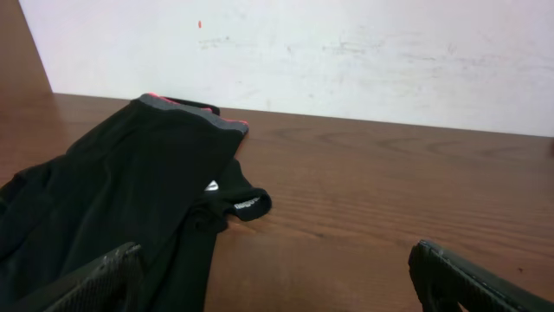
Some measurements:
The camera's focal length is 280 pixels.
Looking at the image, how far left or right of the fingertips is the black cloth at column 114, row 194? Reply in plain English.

18.5 centimetres to the left, more or less.

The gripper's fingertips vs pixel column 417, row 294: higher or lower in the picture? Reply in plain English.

In the picture, the gripper's fingertips appear higher than pixel column 417, row 294.

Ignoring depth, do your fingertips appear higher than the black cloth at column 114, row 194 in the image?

No.

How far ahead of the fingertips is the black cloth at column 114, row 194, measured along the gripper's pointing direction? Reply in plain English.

That'd be 19.1 centimetres.

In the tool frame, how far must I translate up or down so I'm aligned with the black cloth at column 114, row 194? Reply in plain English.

It's 10.4 centimetres down in the gripper's frame.

